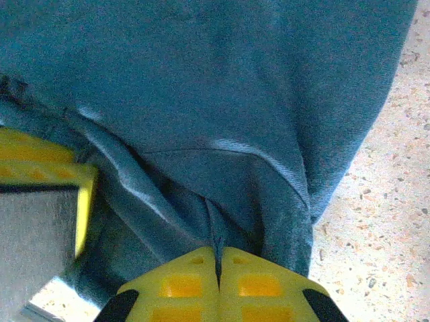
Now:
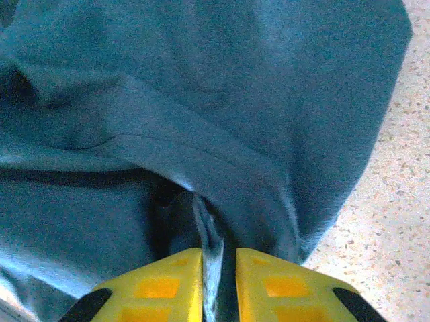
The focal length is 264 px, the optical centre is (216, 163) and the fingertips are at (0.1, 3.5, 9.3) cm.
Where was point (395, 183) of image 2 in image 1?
[421, 115]
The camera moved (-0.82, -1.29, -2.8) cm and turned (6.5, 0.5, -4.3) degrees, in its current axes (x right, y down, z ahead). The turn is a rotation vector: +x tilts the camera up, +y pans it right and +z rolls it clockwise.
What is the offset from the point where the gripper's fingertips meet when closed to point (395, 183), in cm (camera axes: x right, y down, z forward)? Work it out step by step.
Same point in image 1: (421, 115)
Lens distortion: small
With the camera's turn undone = (421, 115) rotated by (-6.5, -0.5, 4.3) degrees = (417, 161)
Parallax in x = 417 − 395 = 22 px
Pixels from centre = 417 − 216 = 201 px
Depth = (focal length × move right − pixels from centre × move ahead) ÷ parallax = (264 × (-0.82) − 201 × (-2.8)) ÷ 22 = (-216.48 − (-562.8)) ÷ 22 = 346.32 ÷ 22 = 15.7 cm
Right of the camera ≈ 10.8 cm
Down from the camera ≈ 1.2 cm
Offset = (right, down, depth) − fingertips = (10.8, 1.2, 15.7) − (0.1, 3.5, 9.3) = (10.7, -2.3, 6.4) cm
Between the fingers? no
